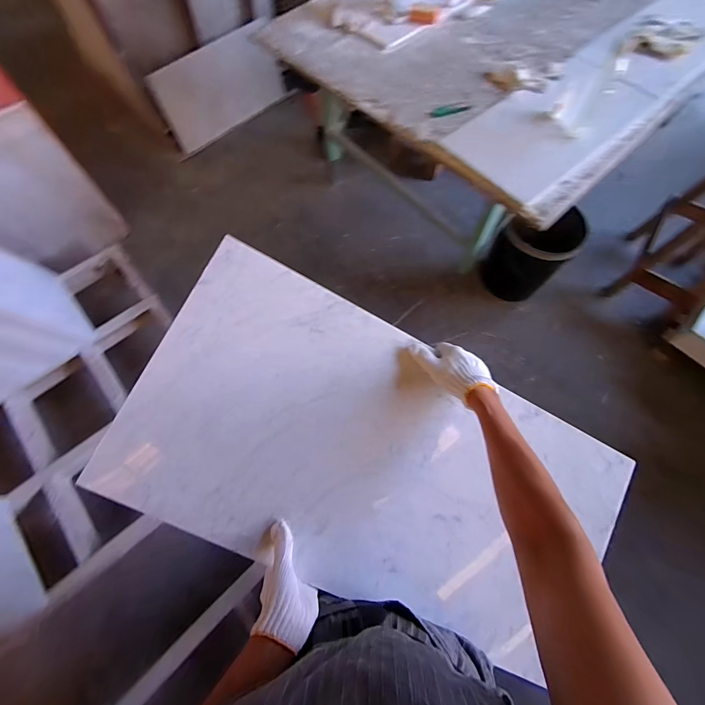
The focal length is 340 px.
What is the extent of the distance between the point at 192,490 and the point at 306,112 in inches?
90.54

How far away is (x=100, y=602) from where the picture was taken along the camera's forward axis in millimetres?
1154

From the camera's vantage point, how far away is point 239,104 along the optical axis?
216.1cm

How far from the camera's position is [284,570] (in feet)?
1.441

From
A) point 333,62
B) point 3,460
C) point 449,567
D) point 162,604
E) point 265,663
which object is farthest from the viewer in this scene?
point 3,460

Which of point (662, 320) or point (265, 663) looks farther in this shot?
point (662, 320)

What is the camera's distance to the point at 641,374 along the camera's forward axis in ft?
5.139

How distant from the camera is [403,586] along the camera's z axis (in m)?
0.518

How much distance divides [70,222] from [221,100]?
1160 millimetres

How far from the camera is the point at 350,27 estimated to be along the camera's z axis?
1166 millimetres

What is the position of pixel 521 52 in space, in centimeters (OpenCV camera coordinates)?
(54.7, -96.8, 111.3)

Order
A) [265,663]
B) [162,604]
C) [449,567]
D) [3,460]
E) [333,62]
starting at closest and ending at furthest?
1. [265,663]
2. [449,567]
3. [333,62]
4. [162,604]
5. [3,460]

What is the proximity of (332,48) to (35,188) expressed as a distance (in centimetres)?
147.2

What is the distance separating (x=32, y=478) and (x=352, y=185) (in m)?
1.845

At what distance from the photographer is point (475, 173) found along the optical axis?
0.909 metres

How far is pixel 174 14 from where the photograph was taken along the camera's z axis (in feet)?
5.574

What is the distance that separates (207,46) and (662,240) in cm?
245.4

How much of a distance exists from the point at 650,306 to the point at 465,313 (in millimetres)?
796

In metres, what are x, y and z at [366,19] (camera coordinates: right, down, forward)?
(0.046, -1.128, 1.165)

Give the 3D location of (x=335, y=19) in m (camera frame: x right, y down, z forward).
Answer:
(-0.059, -1.145, 1.182)

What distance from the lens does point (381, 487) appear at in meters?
0.535

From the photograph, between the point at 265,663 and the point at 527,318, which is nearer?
the point at 265,663

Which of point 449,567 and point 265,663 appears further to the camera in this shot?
point 449,567
